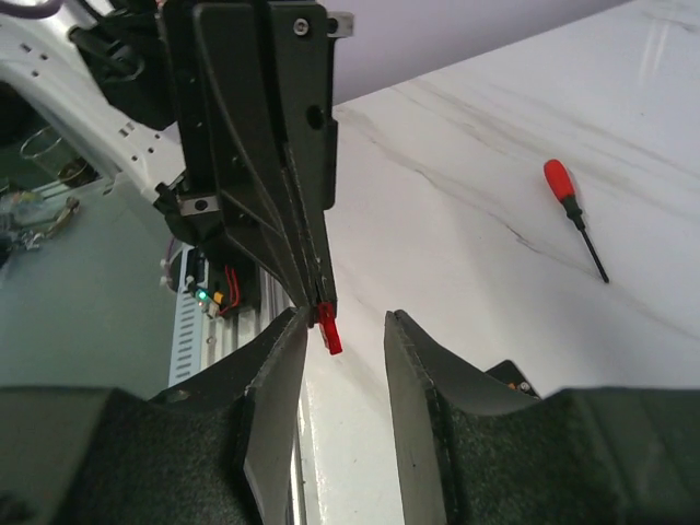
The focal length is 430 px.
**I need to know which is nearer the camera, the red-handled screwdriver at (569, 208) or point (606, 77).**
the red-handled screwdriver at (569, 208)

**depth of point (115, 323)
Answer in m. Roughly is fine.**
0.58 meters

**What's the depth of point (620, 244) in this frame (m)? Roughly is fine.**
0.44 meters

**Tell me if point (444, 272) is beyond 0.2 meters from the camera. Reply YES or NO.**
YES

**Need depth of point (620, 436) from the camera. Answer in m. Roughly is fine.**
0.03 meters

